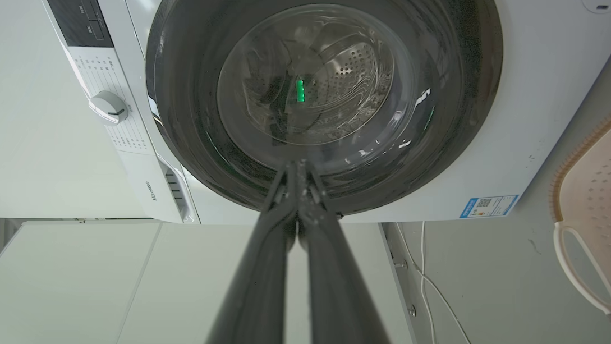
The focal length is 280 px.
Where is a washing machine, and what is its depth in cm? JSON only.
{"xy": [398, 67], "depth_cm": 41.6}
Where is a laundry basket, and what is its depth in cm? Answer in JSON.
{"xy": [602, 186], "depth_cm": 37.8}
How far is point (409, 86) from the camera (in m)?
0.43
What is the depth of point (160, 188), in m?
0.57
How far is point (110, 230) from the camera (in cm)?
137.8
